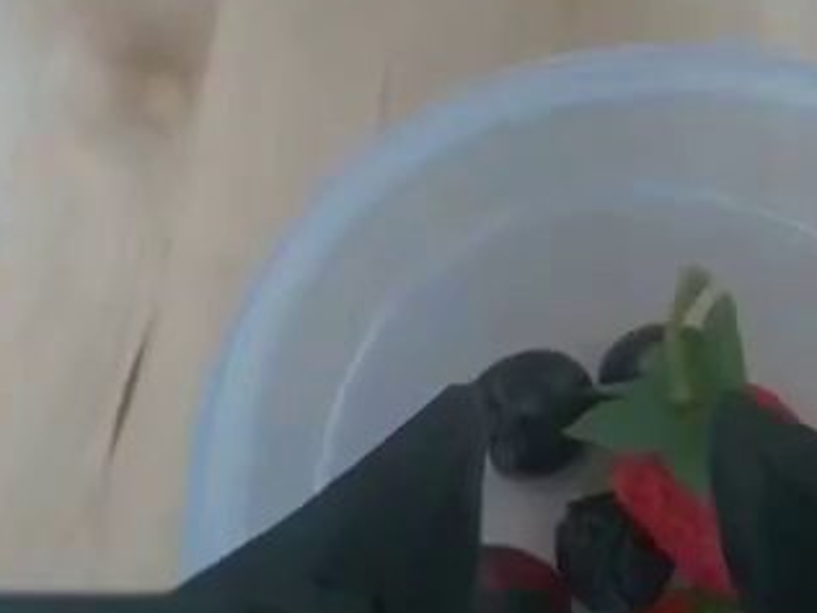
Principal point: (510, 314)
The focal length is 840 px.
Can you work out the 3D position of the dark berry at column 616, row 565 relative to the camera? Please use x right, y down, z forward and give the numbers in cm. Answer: (1.8, 4.1, 13.5)
